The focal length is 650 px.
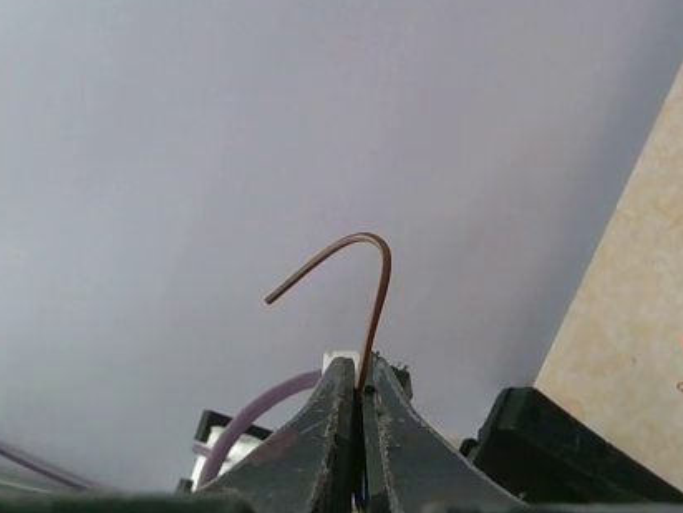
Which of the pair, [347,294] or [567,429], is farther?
[347,294]

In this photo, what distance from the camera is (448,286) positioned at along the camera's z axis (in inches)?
32.33

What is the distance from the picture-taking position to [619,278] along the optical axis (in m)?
0.723

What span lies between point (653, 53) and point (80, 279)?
743mm

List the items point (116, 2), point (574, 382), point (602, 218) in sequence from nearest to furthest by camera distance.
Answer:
point (116, 2)
point (574, 382)
point (602, 218)

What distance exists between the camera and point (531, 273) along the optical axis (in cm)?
83.7

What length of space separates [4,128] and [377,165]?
401mm

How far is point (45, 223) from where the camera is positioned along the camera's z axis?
28.49 inches

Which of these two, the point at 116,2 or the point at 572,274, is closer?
the point at 116,2

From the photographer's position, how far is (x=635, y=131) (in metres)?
0.819

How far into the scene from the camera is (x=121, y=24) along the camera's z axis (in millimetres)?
694

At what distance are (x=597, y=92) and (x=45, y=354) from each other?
731 mm

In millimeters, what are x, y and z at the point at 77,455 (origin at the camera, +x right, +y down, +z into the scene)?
(-317, 240, 787)

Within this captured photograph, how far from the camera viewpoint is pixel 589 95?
79.8 cm

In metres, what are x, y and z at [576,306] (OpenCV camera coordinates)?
(0.288, 0.061, 0.781)

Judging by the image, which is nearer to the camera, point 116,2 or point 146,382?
point 116,2

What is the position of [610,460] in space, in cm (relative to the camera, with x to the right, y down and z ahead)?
(11.2, 8.5, 26.1)

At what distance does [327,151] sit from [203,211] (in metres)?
0.157

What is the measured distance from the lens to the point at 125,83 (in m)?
0.707

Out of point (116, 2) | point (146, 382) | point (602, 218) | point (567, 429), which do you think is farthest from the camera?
point (602, 218)

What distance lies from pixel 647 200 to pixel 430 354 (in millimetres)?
323

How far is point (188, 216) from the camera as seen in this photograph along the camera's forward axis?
74.8 centimetres

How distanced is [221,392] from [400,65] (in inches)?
17.50
